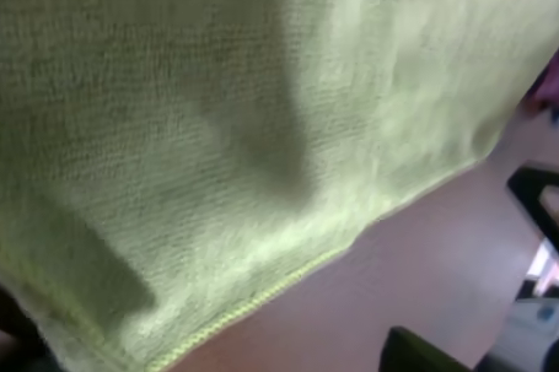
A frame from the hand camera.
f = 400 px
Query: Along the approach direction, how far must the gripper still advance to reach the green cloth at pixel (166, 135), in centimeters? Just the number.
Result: 1.9
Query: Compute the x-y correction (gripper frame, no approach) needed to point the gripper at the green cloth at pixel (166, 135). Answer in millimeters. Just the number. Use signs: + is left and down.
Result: [+13, -46]
